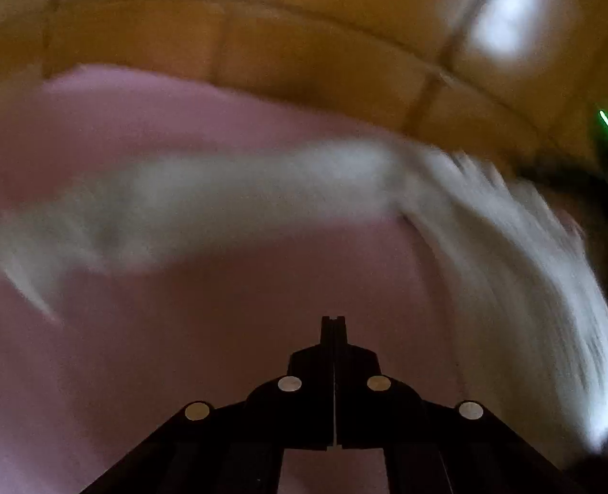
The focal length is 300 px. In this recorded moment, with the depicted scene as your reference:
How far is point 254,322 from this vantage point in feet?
0.644

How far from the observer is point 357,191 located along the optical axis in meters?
0.311

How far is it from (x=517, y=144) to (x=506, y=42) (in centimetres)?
26.9

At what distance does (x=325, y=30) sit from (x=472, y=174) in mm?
347

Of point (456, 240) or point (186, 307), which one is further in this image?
point (456, 240)

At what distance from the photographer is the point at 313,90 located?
1.530ft

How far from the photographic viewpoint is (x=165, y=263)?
0.204 m

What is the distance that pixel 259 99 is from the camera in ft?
1.420

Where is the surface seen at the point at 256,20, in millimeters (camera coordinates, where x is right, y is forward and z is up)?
(-84, 360, 355)

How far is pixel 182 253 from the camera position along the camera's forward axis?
0.214m

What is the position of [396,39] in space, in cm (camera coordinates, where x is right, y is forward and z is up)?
(14.9, 39.3, 35.5)

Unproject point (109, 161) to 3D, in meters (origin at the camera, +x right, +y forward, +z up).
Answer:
(-0.205, 0.249, 0.089)

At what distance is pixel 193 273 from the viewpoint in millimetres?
207

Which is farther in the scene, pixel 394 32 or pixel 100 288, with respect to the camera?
pixel 394 32

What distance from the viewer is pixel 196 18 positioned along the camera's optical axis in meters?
0.342

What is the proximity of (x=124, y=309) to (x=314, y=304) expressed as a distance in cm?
13.9

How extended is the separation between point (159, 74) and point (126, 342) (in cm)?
45.0

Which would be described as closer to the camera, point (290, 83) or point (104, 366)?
point (104, 366)

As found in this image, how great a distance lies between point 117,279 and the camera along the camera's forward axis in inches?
7.09

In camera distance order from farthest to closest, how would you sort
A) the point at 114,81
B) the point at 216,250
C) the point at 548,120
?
the point at 548,120 > the point at 114,81 > the point at 216,250

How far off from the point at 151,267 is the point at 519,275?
371 mm

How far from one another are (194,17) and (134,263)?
1.334ft

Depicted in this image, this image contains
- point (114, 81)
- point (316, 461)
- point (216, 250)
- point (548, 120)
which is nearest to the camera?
point (316, 461)
